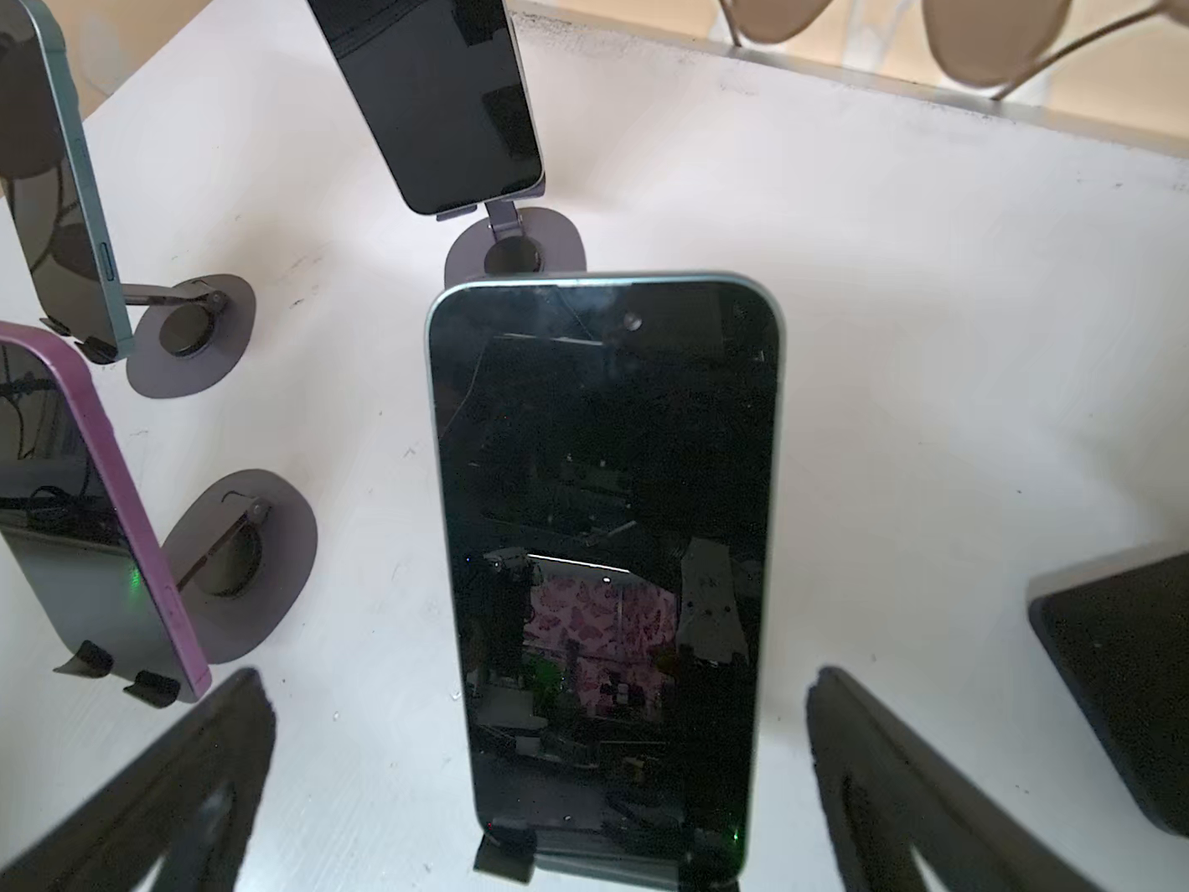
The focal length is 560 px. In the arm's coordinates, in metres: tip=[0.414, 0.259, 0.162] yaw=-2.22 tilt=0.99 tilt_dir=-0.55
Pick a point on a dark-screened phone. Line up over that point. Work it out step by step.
Dark-screened phone: pixel (604, 551)
Going straight down, the gripper lands at: (567, 704)
Error right in the picture ≈ 0.012 m
Error up in the picture ≈ 0.028 m
Picture right, in the arm's axes = (cos(yaw), sin(yaw)) = (cos(-2.22), sin(-2.22)) = (-0.605, -0.797)
Picture up, in the arm's axes = (-sin(yaw), cos(yaw)) = (0.797, -0.605)
Move = error right × picture right + error up × picture up = 0.012 × (-0.605, -0.797) + 0.028 × (0.797, -0.605) = (0.015, -0.027) m
Target = tip + move = (0.414, 0.259) + (0.015, -0.027) = (0.429, 0.232) m
Length of the move = √(0.015² + (-0.027)²) = 0.031 m
Already lined up (within 0.02 m)? 0.031 ≥ 0.02, so no
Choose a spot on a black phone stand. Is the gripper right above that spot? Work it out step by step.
Black phone stand: pixel (505, 858)
Going straight down, the gripper lands at: (567, 704)
Error right in the picture ≈ -0.022 m
Error up in the picture ≈ -0.033 m
Picture right, in the arm's axes = (cos(yaw), sin(yaw)) = (cos(-2.22), sin(-2.22)) = (-0.605, -0.797)
Picture up, in the arm's axes = (-sin(yaw), cos(yaw)) = (0.797, -0.605)
Move = error right × picture right + error up × picture up = -0.022 × (-0.605, -0.797) + (-0.033) × (0.797, -0.605) = (-0.013, 0.037) m
Target = tip + move = (0.414, 0.259) + (-0.013, 0.037) = (0.401, 0.296) m
Length of the move = √((-0.013)² + 0.037²) = 0.039 m
Lined up (within 0.02 m)? 0.039 ≥ 0.02, so no
